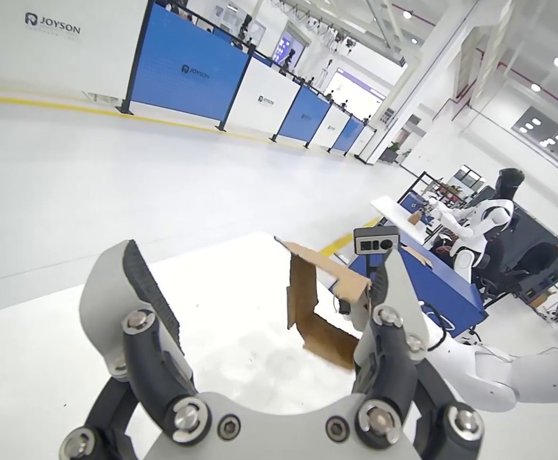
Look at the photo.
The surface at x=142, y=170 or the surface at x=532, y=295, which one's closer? The surface at x=142, y=170
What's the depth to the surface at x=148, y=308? ~0.08 metres
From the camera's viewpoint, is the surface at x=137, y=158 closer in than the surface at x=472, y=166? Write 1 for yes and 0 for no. 1
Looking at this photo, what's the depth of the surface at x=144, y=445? ~0.33 metres
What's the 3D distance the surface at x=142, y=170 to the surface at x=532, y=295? ~6.98 metres
